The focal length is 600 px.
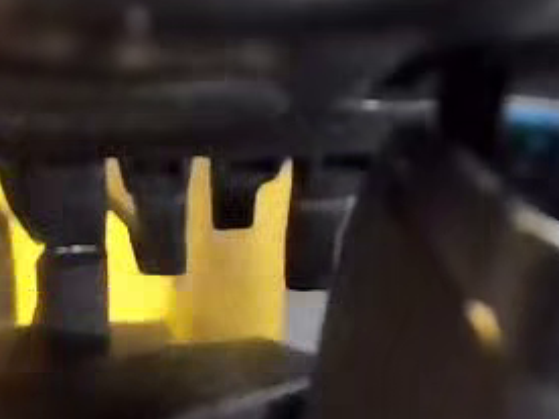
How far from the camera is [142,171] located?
113 millimetres

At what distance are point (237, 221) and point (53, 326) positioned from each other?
0.057 metres

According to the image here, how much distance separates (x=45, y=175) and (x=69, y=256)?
27 mm

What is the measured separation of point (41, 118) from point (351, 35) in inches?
1.40

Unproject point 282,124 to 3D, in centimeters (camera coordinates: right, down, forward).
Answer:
(0.0, -1.0, 7.1)

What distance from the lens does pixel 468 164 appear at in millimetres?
51

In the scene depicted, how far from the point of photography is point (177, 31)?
0.167ft

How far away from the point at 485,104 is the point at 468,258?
13 mm

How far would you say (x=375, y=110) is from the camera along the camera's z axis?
0.217ft

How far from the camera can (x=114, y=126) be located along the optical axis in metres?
0.070

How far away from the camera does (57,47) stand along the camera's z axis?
0.170ft

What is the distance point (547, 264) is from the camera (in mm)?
45

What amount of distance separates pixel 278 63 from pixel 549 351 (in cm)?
3.2

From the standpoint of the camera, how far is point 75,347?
0.104 m

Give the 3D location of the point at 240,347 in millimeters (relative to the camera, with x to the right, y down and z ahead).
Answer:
(-7, 24, 105)

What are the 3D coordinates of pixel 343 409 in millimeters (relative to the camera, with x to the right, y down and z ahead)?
(6, 20, 59)

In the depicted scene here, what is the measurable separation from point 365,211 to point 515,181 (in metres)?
0.013

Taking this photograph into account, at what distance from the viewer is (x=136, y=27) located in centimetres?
5.0
